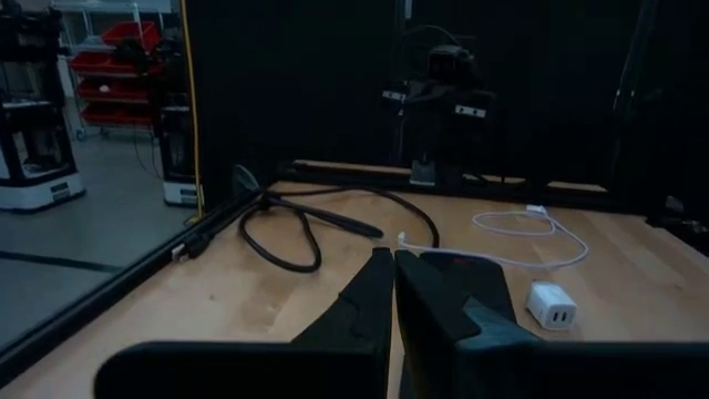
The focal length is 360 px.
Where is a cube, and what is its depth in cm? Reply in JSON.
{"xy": [551, 306], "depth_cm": 34.7}
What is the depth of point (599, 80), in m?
0.979
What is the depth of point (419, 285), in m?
0.079
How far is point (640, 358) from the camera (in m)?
0.035
